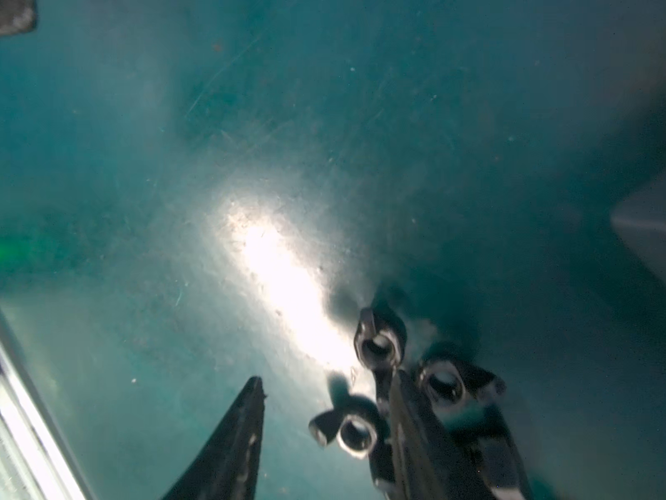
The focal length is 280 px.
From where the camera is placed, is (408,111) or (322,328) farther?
(322,328)

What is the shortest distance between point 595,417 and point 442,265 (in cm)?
7.2

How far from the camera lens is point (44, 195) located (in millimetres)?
161

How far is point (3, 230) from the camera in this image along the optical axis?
0.175 meters

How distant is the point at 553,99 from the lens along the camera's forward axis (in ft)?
0.321

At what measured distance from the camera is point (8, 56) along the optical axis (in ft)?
0.505

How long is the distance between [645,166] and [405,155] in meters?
0.073

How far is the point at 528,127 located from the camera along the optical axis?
0.100m

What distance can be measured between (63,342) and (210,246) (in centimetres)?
13.5

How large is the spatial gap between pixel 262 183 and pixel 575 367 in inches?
5.44

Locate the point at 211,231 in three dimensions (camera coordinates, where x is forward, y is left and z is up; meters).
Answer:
(0.136, 0.061, 0.009)

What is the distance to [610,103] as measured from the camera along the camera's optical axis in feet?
0.311

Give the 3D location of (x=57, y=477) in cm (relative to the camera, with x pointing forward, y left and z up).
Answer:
(19.2, 19.8, -15.2)

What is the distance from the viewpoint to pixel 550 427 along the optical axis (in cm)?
11.2

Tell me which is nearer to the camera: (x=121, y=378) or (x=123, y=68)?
(x=123, y=68)

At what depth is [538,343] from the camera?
0.109 m

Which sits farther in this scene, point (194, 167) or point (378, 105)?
point (194, 167)
